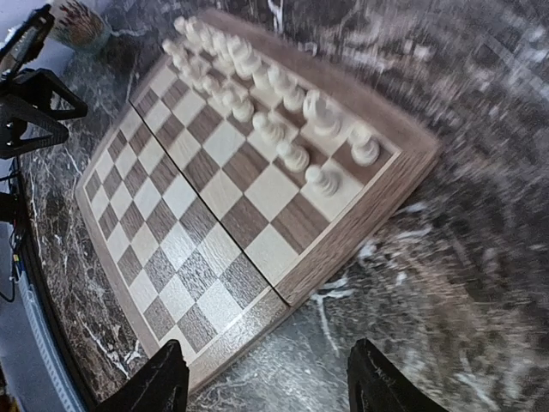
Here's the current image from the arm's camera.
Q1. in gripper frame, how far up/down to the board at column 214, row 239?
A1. 2.8 cm down.

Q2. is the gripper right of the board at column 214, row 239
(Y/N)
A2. Y.

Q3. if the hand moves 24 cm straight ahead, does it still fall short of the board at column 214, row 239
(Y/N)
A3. N.

